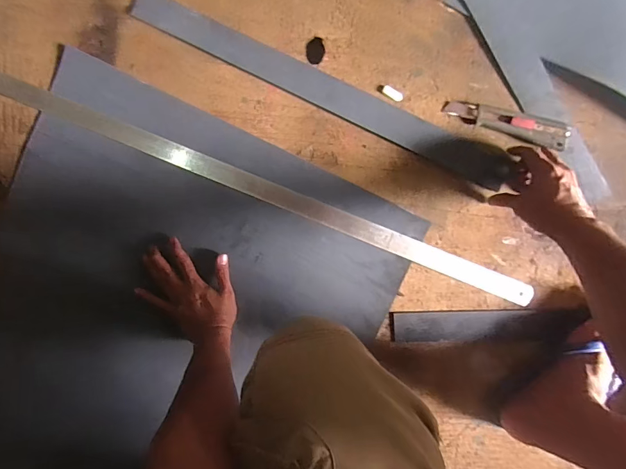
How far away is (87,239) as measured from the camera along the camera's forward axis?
0.524m

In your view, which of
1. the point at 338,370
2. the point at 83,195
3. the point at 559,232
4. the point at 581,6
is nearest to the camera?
the point at 338,370

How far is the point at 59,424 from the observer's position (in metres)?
0.590

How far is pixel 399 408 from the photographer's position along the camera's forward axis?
310mm

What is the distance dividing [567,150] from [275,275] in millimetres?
478

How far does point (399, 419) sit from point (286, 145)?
1.344ft

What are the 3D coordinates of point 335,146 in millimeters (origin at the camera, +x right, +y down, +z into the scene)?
(33, -137, 587)

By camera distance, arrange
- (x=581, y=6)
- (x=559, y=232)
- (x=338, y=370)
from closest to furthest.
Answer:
(x=338, y=370) → (x=559, y=232) → (x=581, y=6)

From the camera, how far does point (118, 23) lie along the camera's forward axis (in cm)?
53.8

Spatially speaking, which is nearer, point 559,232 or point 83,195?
point 559,232

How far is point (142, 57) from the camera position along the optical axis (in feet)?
1.799

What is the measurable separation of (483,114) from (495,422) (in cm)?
48.8

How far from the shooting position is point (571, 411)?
1.756 feet

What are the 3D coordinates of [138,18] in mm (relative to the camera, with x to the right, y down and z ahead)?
(-265, -328, 539)

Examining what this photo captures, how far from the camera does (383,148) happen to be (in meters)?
0.591

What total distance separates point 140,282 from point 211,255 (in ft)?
0.403

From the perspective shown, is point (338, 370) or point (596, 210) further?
point (596, 210)

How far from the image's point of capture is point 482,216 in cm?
61.5

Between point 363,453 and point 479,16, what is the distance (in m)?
0.609

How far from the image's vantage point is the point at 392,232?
1.967ft

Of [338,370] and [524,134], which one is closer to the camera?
[338,370]

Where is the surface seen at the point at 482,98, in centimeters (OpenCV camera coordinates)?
(25.4, -20.8, 59.9)

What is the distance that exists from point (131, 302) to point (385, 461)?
17.07 inches
